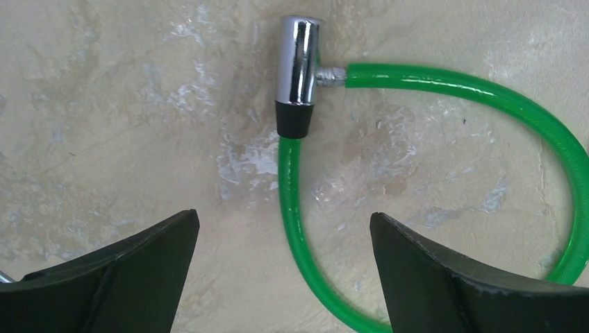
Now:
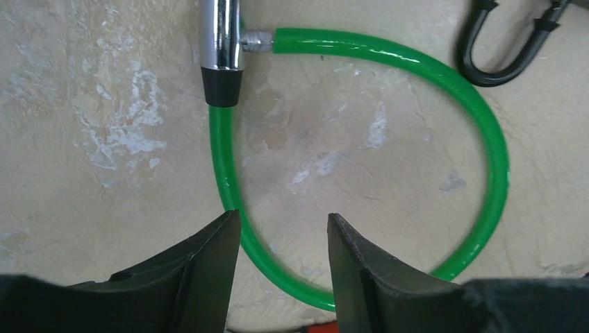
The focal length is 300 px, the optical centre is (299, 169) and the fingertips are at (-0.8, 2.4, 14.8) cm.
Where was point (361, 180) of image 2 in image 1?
[463, 239]
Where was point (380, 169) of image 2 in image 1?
[485, 233]
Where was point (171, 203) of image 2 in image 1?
[276, 225]
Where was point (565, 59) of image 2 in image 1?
out of view
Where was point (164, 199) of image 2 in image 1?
[272, 219]
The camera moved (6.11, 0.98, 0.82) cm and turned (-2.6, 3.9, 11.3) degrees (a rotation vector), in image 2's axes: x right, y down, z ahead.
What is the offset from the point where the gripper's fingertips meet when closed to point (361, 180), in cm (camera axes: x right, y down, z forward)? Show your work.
Same point in image 1: (463, 239)
Lens distortion: small
Corrected for the turn = (463, 239) rotated by (2.6, -3.9, -11.3) degrees = (445, 193)
Shift in x = 445 − 361 = 84 px
Pixels from centre = 445 − 299 = 146 px
Depth = (focal length × move right − pixels from centre × move ahead) / shift = (300 × 6.11 − 146 × 0.82) / 84 = (1833 − 119.72) / 84 = 1713.28 / 84 = 20.4 cm
Right of the camera = (x − centre x) × depth / focal length = (361 − 299) × 20.4 / 300 = 4.2 cm
Down from the camera = (y − centre y) × depth / focal length = (180 − 169) × 20.4 / 300 = 0.7 cm
From the fingertips = (right, down, depth) − fingertips = (4.2, 0.7, 20.4) − (-0.8, 2.4, 14.8) = (5.0, -1.7, 5.6) cm
Between the fingers? no
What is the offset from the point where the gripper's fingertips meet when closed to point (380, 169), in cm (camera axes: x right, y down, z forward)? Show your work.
Same point in image 1: (485, 233)
Lens distortion: small
Corrected for the turn = (485, 233) rotated by (2.6, -3.9, -11.3) degrees = (464, 183)
Shift in x = 464 − 380 = 84 px
Pixels from centre = 464 − 299 = 165 px
Depth = (focal length × move right − pixels from centre × move ahead) / shift = (300 × 6.11 − 165 × 0.82) / 84 = (1833 − 135.3) / 84 = 1697.7 / 84 = 20.2 cm
Right of the camera = (x − centre x) × depth / focal length = (380 − 299) × 20.2 / 300 = 5.5 cm
Down from the camera = (y − centre y) × depth / focal length = (169 − 169) × 20.2 / 300 = 0.0 cm
From the fingertips = (right, down, depth) − fingertips = (5.5, 0.0, 20.2) − (-0.8, 2.4, 14.8) = (6.3, -2.4, 5.4) cm
Between the fingers? no
